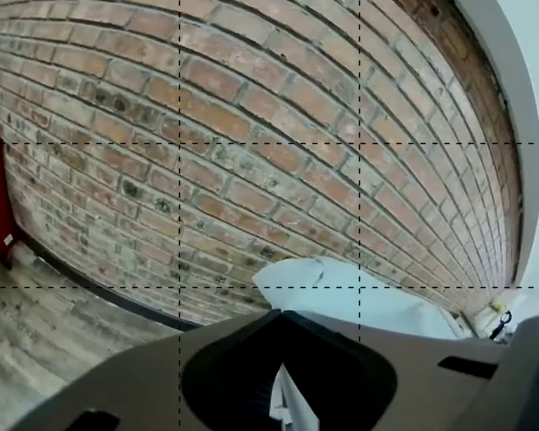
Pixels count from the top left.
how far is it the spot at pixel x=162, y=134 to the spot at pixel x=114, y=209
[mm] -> Roughly 257 millimeters in a straight line.
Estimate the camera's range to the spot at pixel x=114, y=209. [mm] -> 391 millimeters, roughly.
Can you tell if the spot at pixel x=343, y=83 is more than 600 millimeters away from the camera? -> no
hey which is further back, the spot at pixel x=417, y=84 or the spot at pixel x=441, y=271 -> The spot at pixel x=441, y=271, I'd say.
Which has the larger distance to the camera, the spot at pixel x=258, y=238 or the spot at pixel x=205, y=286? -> The spot at pixel x=205, y=286.
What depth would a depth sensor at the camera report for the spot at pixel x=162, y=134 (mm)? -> Depth: 315 millimeters.
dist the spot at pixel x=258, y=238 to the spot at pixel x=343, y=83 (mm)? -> About 391 millimeters, straight-line.
